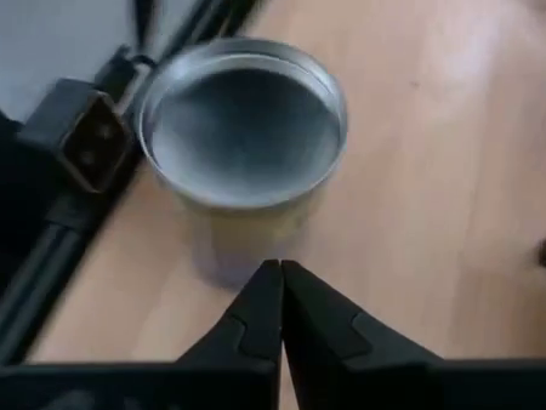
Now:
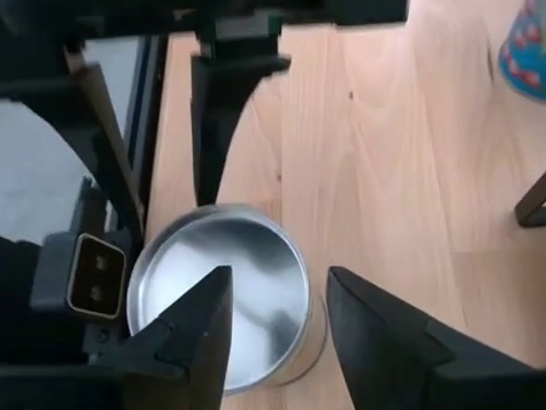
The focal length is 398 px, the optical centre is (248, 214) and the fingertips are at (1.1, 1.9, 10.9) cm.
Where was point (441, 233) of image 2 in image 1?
[458, 239]
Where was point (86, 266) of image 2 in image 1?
[87, 127]
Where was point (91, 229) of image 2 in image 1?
[110, 91]
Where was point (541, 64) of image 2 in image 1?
out of view
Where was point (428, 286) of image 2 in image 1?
[429, 282]
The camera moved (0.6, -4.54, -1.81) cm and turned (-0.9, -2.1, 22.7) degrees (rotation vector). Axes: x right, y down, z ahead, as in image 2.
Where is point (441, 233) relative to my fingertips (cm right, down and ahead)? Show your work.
Match in image 1: (458, 239)
Lens distortion: small
Without the rotation = (458, 239) rotated by (0.9, 2.1, -22.7) degrees = (469, 146)
Parallax in y = 146 - 233 = -87 px
Pixels from centre = 146 - 214 = -68 px
Depth = (focal length · move down - pixels from centre · move ahead) / parallax = (398 · (-4.54) - (-68) · (-1.81)) / (-87) = (-1806.92 - 123.08) / (-87) = -1930 / (-87) = 22.2 cm
Right of the camera = (x - centre x) · depth / focal length = (441 - 248) · 22.2 / 398 = 10.8 cm
Down from the camera = (y - centre y) · depth / focal length = (233 - 214) · 22.2 / 398 = 1.1 cm
Offset = (right, down, depth) - fingertips = (10.8, 1.1, 22.2) - (1.1, 1.9, 10.9) = (9.7, -0.8, 11.3) cm
Between the fingers? no
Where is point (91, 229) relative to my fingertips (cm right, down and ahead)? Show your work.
Match in image 1: (110, 91)
Lens distortion: small
Without the rotation = (110, 91) rotated by (0.9, 2.1, -22.7) degrees = (88, 145)
Parallax in y = 145 - 229 = -84 px
Pixels from centre = 145 - 214 = -69 px
Depth = (focal length · move down - pixels from centre · move ahead) / parallax = (398 · (-4.54) - (-69) · (-1.81)) / (-84) = (-1806.92 - 124.89) / (-84) = -1931.81 / (-84) = 23.0 cm
Right of the camera = (x - centre x) · depth / focal length = (91 - 248) · 23.0 / 398 = -9.1 cm
Down from the camera = (y - centre y) · depth / focal length = (229 - 214) · 23.0 / 398 = 0.9 cm
Offset = (right, down, depth) - fingertips = (-9.1, 0.9, 23.0) - (1.1, 1.9, 10.9) = (-10.2, -1.0, 12.1) cm
Between the fingers? no
